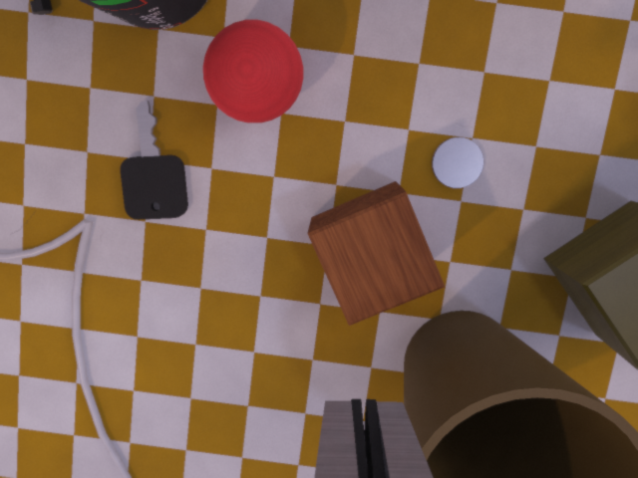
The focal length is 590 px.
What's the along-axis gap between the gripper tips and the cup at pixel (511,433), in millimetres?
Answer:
About 96 millimetres, forward only.
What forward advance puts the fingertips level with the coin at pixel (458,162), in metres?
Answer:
Looks like 0.142 metres.
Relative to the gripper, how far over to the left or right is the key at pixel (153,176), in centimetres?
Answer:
Maybe 8.5 centimetres to the left.
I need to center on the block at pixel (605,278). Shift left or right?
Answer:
I'm going with right.
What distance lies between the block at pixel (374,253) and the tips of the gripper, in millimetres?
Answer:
99 millimetres away.
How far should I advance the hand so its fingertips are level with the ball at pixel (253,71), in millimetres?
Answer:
About 113 millimetres along the axis.
